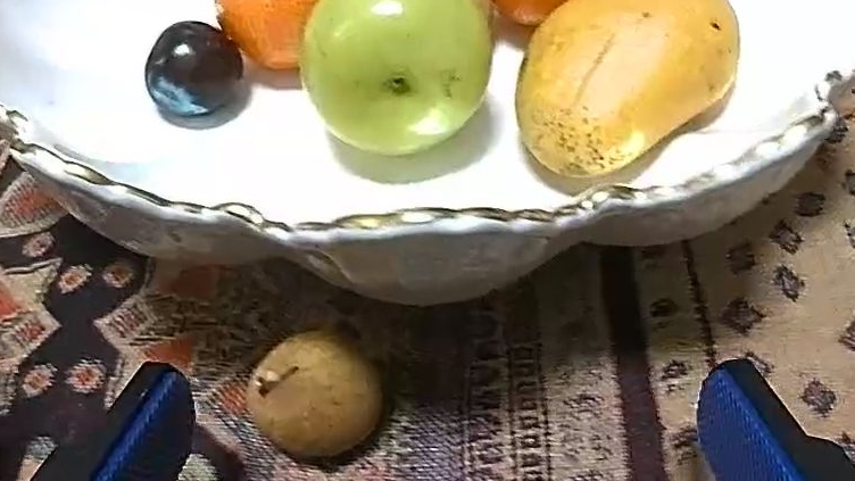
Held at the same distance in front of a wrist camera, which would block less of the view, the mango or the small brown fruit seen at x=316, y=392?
The small brown fruit.
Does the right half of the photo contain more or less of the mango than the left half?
More.
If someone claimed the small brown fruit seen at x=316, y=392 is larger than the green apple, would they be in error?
Yes.
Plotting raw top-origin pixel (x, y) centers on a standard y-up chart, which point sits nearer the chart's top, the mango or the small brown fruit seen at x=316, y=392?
The small brown fruit.
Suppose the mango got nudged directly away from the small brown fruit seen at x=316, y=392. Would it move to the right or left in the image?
Right.
